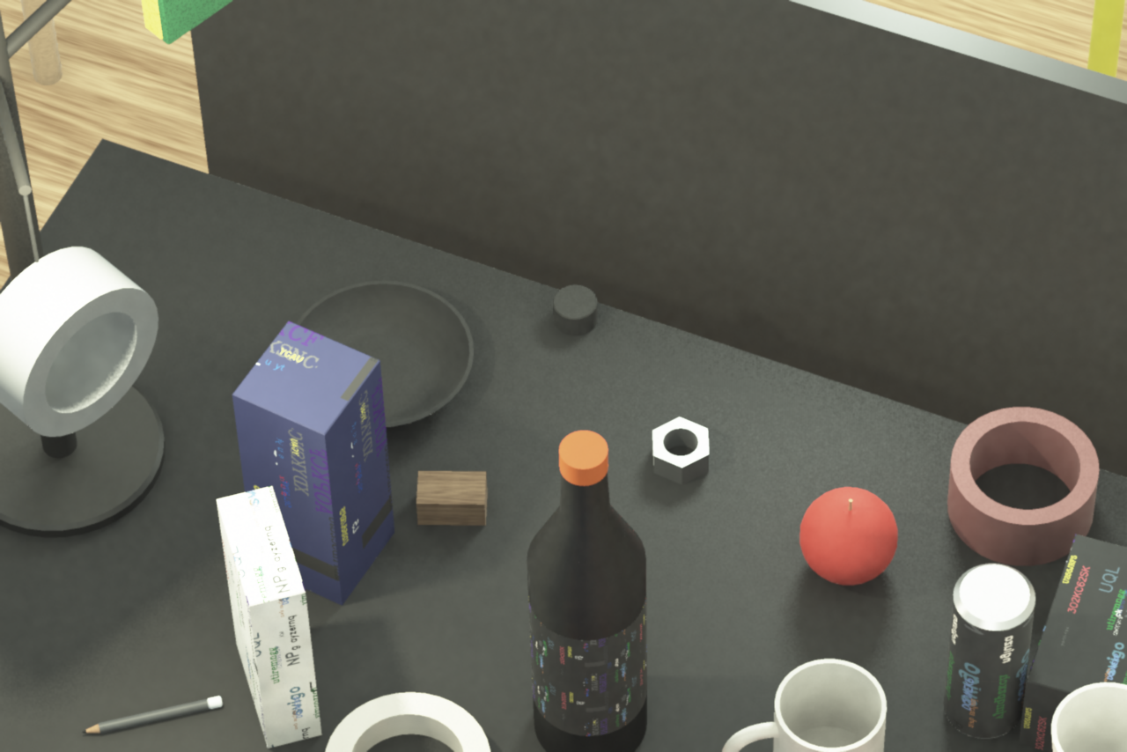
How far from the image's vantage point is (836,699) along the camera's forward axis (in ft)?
9.358

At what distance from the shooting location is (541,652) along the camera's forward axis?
2.785 meters

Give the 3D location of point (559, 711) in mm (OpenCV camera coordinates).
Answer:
(-3, 219, 2821)

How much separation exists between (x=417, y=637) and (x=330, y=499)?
0.445 ft

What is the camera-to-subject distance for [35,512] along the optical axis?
9.809ft

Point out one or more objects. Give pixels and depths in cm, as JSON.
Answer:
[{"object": "cylinder", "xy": [575, 310], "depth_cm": 308.4}, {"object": "pen", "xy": [156, 715], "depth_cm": 289.2}]

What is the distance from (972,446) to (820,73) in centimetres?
30.2

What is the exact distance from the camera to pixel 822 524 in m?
2.918

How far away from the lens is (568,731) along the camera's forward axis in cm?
283.5

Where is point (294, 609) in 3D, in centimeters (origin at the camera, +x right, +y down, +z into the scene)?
(-17.3, 15.0, 276.8)

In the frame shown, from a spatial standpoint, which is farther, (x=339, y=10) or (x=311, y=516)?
(x=339, y=10)

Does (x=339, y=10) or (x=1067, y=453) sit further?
(x=339, y=10)

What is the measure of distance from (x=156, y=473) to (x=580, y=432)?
18.13 inches

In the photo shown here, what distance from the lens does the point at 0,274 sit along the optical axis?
4035 mm

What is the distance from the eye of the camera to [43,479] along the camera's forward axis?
3007 mm

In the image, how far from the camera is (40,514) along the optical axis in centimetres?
298.8

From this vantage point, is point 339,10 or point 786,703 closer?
point 786,703

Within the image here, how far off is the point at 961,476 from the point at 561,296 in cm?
33.4
